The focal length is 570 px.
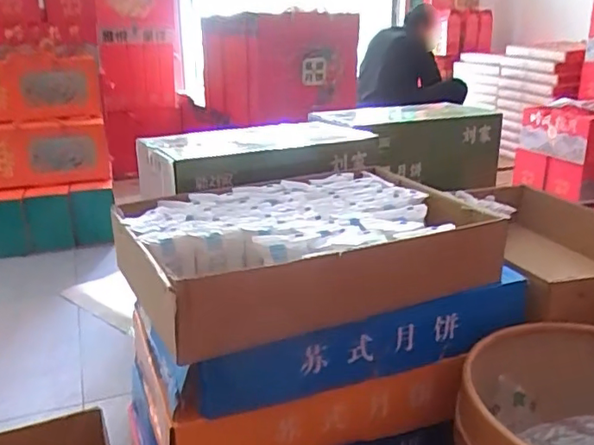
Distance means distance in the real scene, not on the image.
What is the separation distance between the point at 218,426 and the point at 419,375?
26.7cm

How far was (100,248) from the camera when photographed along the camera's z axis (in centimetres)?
214.2

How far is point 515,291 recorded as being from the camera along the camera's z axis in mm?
785

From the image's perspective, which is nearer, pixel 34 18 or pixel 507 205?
pixel 507 205

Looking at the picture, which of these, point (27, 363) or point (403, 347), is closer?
point (403, 347)

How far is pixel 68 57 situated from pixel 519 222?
1.68 metres

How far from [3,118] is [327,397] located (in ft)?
6.29

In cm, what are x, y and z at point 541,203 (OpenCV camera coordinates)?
(53.9, -4.1, 125.7)

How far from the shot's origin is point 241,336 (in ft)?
1.96

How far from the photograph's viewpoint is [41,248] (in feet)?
7.00

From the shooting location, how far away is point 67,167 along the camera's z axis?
2.17m

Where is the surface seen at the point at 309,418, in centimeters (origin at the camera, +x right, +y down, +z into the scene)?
(1.5, 23.9, 69.4)

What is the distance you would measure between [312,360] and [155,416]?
0.27m

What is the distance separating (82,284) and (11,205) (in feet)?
1.33

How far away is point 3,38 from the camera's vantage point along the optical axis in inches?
80.43

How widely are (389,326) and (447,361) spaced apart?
0.379 feet

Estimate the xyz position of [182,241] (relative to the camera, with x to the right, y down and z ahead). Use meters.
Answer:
(-0.143, 0.023, 0.713)

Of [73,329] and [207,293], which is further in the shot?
[73,329]

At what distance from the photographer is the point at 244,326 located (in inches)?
23.37

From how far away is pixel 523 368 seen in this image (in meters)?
0.76

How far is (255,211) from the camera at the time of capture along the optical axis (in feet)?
2.67

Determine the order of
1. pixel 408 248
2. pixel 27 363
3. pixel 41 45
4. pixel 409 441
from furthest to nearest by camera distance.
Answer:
1. pixel 41 45
2. pixel 27 363
3. pixel 409 441
4. pixel 408 248

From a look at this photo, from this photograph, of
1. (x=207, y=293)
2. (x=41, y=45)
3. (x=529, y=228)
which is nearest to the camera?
(x=207, y=293)
